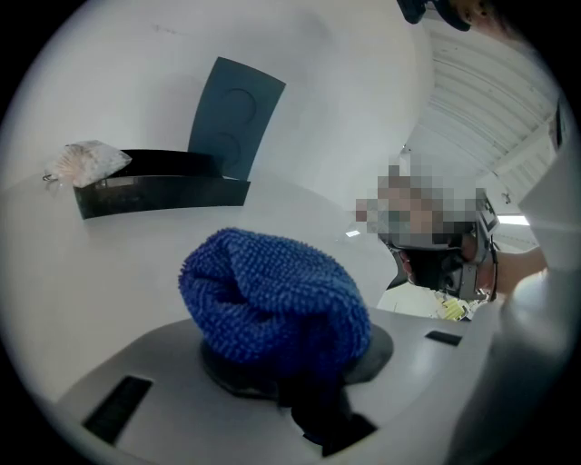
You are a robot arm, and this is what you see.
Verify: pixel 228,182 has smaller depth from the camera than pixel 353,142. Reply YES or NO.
YES.

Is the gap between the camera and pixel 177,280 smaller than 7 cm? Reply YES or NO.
NO.

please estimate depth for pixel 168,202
14.0 cm.

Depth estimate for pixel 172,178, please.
12.6 cm.

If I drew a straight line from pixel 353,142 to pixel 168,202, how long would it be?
83.2 cm.

